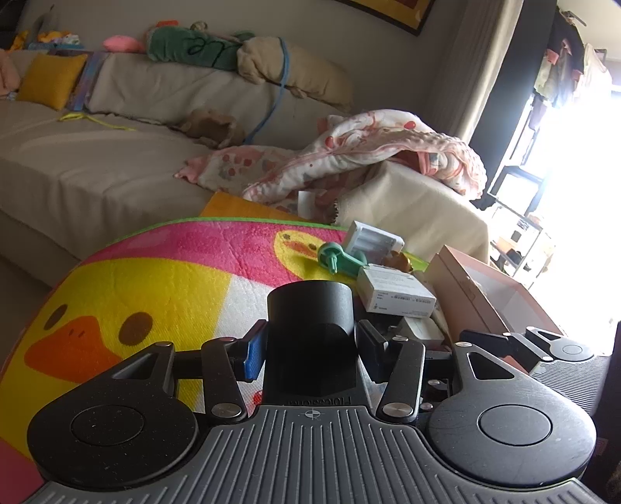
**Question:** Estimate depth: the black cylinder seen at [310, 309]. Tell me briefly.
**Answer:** The black cylinder seen at [310, 309] has a depth from the camera of 4.7 inches.

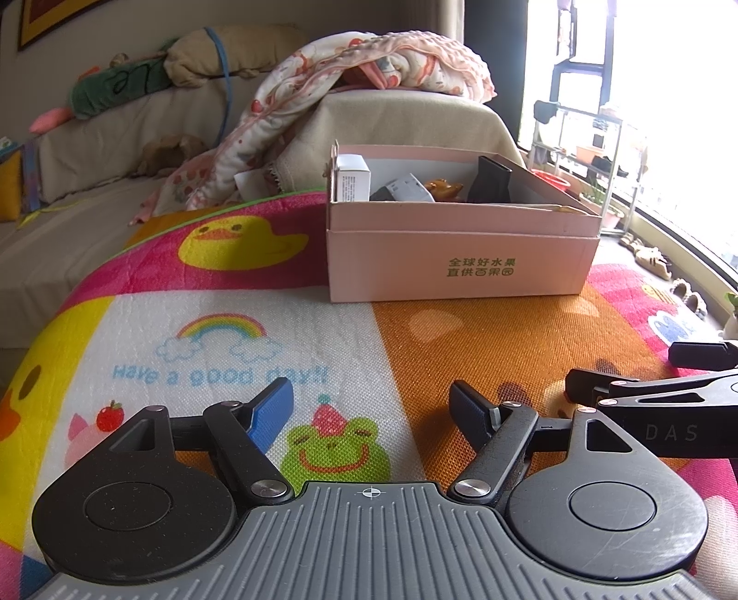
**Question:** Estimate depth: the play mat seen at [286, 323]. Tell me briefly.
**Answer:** The play mat seen at [286, 323] has a depth from the camera of 8.2 inches.

